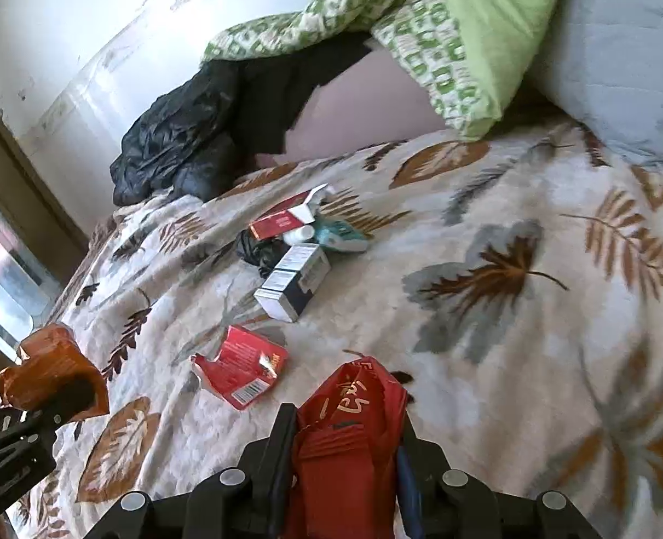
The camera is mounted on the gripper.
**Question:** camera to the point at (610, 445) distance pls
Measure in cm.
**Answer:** 12.7 cm

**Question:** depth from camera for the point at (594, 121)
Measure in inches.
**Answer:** 14.0 in

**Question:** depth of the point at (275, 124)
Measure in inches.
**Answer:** 25.0 in

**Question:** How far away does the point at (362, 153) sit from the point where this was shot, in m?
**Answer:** 0.581 m

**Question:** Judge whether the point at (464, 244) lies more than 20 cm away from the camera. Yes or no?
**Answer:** Yes

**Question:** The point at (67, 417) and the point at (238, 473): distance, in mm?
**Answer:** 144 mm

